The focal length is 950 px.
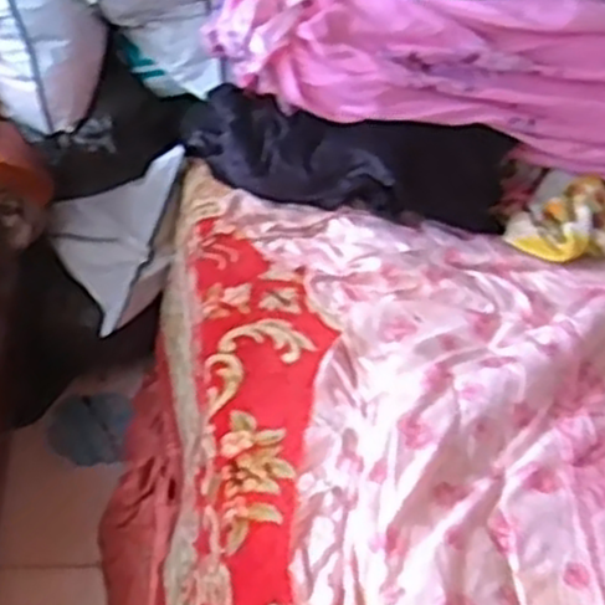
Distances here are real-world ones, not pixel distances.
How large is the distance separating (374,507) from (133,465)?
2.064 feet

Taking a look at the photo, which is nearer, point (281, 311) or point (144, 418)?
point (281, 311)

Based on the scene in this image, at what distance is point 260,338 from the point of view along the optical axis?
1.286 metres

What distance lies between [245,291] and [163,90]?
0.418m

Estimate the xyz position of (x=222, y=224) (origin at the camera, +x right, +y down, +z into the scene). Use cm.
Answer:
(-12.4, -12.1, 145.0)

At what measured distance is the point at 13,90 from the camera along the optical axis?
1435 millimetres

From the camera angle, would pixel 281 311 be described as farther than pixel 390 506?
Yes

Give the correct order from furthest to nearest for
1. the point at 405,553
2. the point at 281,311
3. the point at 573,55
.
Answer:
the point at 573,55 → the point at 281,311 → the point at 405,553

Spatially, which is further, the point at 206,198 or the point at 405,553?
the point at 206,198

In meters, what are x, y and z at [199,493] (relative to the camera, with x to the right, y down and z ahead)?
(-0.130, 0.236, 1.194)

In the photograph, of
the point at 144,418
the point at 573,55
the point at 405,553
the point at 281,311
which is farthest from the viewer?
the point at 144,418

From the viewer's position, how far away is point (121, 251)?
1.598 metres

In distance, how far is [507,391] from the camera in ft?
3.965

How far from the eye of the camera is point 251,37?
1.364 metres

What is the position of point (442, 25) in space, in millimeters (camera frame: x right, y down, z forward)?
(211, -422, 1444)

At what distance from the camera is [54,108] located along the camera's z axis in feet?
4.737

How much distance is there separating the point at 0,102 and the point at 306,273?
564 mm

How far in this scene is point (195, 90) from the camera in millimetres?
1522

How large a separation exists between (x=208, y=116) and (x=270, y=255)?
25.8 centimetres

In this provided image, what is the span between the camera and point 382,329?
1280 millimetres

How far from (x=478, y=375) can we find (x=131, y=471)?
0.644 metres

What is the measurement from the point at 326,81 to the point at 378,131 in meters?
0.108

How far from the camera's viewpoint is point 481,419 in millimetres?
1182
